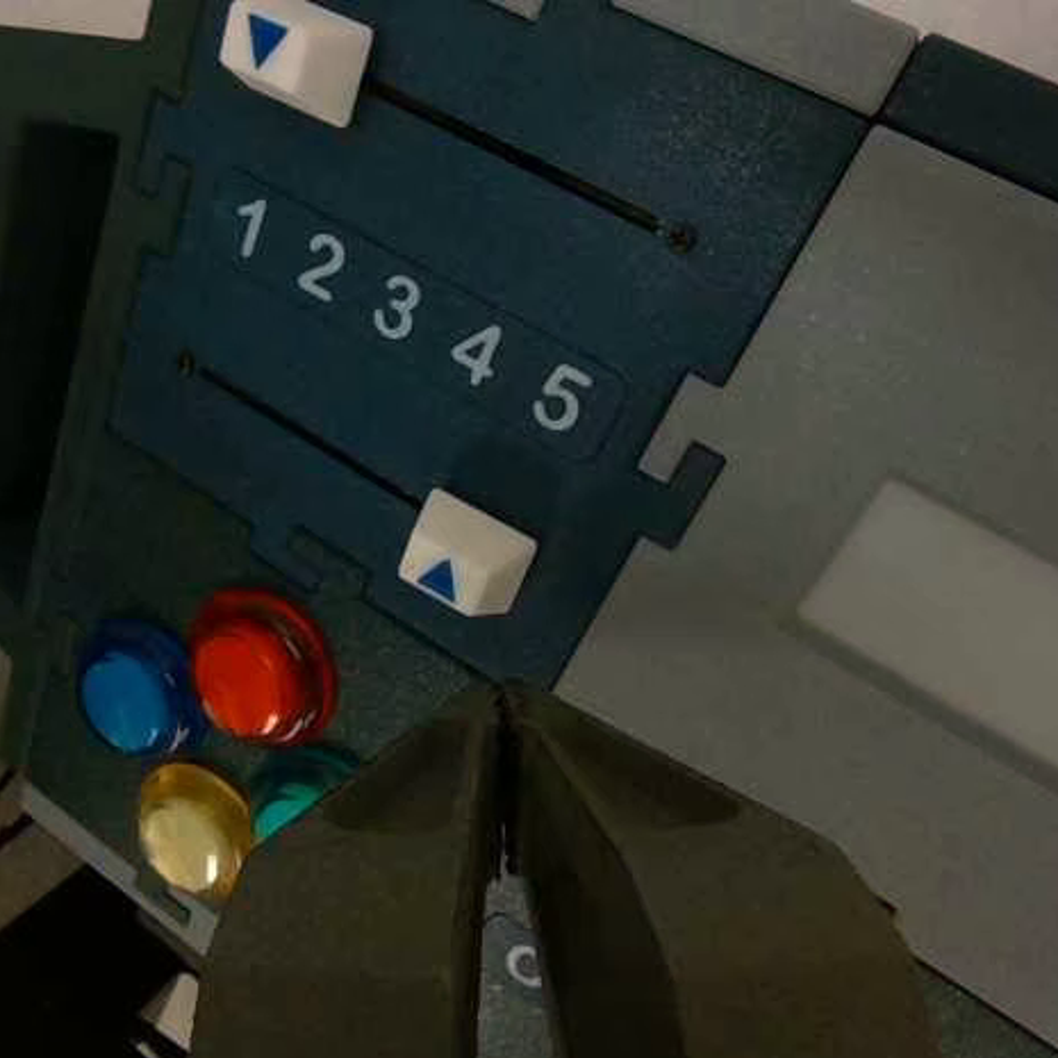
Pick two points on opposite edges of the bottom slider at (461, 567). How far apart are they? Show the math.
Real span ~ 1.6 cm
Edge pixels: (441, 604), (490, 514)
Apparent span = sqrt((490 - 441)**2 + (604 - 514)**2) = 102 px
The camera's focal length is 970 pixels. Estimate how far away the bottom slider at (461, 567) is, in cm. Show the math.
Depth = focal length * real span / apparent span = 970 * 1.6 / 102 = 15.2 cm
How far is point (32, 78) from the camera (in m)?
0.172
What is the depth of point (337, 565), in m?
0.174
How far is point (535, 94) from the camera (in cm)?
13.5
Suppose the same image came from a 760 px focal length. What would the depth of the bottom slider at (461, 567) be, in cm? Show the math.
Depth = focal length * real span / apparent span = 760 * 1.6 / 102 = 11.9 cm
